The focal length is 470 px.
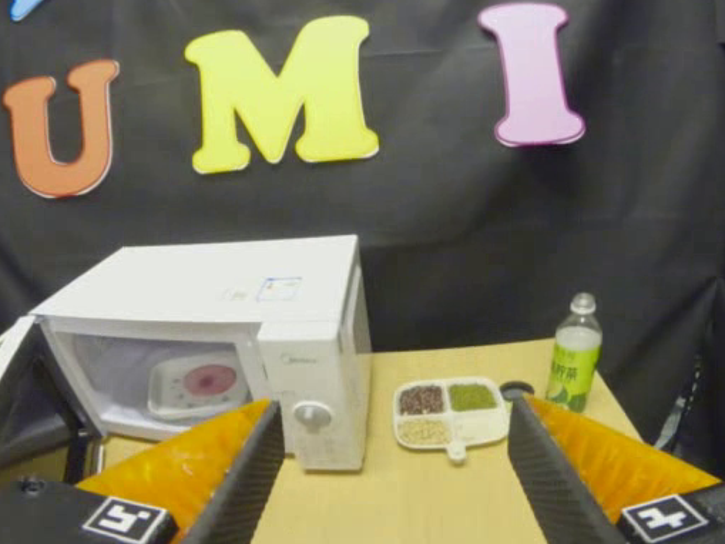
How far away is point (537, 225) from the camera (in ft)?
2.750

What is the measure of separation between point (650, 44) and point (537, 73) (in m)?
0.264

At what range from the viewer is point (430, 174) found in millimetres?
817

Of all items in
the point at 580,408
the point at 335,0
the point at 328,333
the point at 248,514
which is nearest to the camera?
the point at 248,514

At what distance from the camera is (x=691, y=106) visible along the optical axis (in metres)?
0.679

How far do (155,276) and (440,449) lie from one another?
0.486 metres

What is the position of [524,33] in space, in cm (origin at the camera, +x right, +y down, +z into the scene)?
(29.9, -49.2, 68.9)

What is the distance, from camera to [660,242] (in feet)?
2.675

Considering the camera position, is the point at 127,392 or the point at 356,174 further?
the point at 356,174

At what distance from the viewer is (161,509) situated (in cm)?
7.5

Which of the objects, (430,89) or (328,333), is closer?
(328,333)

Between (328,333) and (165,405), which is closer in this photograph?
(328,333)

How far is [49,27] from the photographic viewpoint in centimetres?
63.4

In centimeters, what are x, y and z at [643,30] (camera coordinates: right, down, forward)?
(55.0, -52.2, 64.0)

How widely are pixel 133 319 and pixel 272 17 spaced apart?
652 mm

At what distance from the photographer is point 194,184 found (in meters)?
0.813

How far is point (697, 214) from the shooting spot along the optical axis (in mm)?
770

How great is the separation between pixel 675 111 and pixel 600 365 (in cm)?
67.1

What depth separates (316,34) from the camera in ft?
2.388

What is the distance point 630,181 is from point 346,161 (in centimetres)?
56.7

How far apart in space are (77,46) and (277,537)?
988mm

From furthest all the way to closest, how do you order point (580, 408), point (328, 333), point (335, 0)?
point (335, 0)
point (580, 408)
point (328, 333)

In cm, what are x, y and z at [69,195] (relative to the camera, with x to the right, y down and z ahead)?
(-62.2, -16.4, 80.0)
